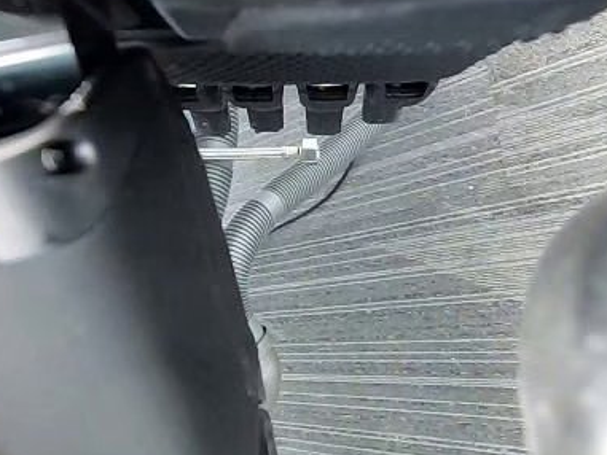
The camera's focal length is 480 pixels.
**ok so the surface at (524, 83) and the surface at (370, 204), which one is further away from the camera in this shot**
the surface at (370, 204)

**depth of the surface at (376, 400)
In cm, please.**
roughly 80.4 centimetres

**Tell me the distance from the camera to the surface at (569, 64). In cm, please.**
roughly 63.1 centimetres

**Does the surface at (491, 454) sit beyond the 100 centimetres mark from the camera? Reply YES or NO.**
NO

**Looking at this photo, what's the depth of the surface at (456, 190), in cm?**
roughly 72.4 centimetres

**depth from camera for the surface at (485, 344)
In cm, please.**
roughly 69.9 centimetres

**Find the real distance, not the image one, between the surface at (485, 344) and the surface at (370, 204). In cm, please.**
roughly 27.8 centimetres

